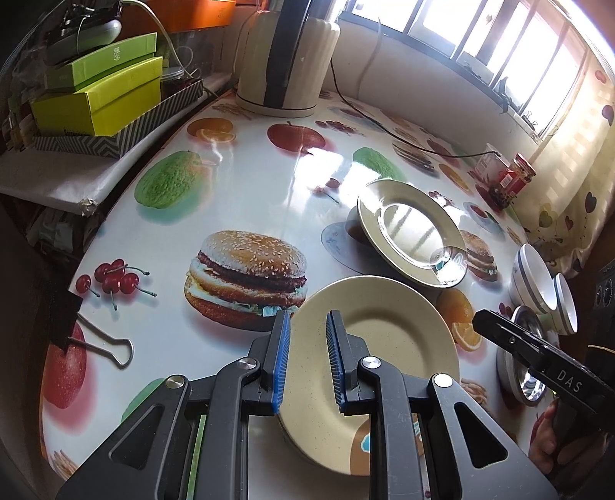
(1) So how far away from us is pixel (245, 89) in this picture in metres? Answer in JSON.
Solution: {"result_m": 0.300}
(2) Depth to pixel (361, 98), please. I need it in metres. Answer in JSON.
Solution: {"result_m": 0.489}
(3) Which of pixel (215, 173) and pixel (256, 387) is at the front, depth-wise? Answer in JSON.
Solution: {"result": "pixel (256, 387)"}
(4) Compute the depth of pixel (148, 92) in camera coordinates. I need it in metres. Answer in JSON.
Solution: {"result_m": 0.235}
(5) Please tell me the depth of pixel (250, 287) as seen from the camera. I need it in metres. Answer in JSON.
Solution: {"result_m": 0.177}
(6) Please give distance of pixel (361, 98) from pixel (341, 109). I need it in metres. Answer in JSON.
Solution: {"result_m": 0.136}
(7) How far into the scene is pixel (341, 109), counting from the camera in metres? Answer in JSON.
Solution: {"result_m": 0.418}
